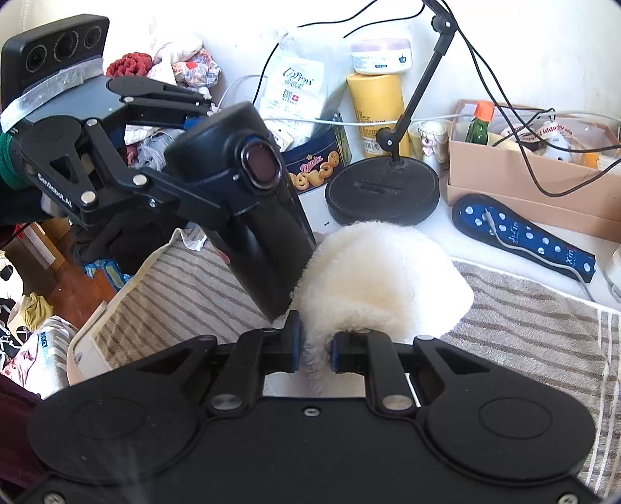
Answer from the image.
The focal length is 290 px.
cookie tin pixel = column 318, row 167
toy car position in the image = can't see any toy car
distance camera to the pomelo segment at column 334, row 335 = pomelo segment not visible
farther-by the striped towel at column 524, row 322 vs the point at column 118, row 175 = 10.1 cm
